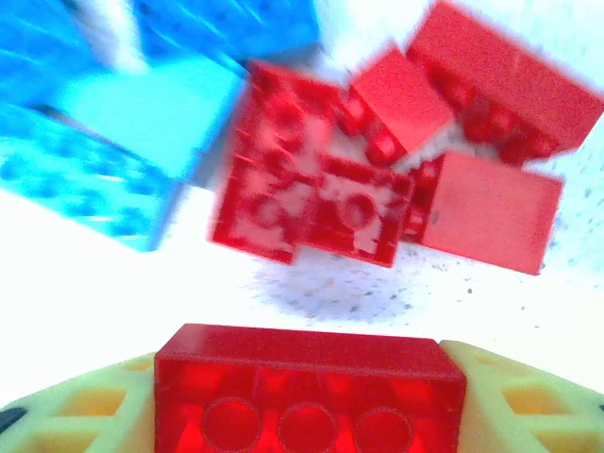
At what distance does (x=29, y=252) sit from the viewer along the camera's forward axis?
15.2 centimetres

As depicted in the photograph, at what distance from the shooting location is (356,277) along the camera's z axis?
0.148 meters

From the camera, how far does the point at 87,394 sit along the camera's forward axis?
0.067 m

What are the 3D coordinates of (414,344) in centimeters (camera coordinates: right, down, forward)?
(2.4, 2.5, 7.9)

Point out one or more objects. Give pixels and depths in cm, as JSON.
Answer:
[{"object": "bright red rectangular plastic brick", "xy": [310, 382], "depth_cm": 6.7}]

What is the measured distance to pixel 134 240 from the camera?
132 millimetres

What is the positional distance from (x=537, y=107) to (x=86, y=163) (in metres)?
0.154

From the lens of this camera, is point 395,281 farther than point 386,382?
Yes

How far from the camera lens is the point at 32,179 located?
0.133 m

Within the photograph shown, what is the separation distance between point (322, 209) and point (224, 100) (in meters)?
0.049

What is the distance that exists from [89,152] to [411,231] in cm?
11.7

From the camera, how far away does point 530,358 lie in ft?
0.476

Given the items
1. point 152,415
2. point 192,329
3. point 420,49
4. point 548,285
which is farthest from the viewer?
point 548,285

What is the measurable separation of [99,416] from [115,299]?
101 millimetres

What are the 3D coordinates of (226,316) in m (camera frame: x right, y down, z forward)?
(-0.031, 0.035, 0.150)

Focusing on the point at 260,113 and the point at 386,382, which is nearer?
the point at 386,382

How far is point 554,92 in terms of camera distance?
0.378ft

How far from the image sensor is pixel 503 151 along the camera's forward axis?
13.8 cm
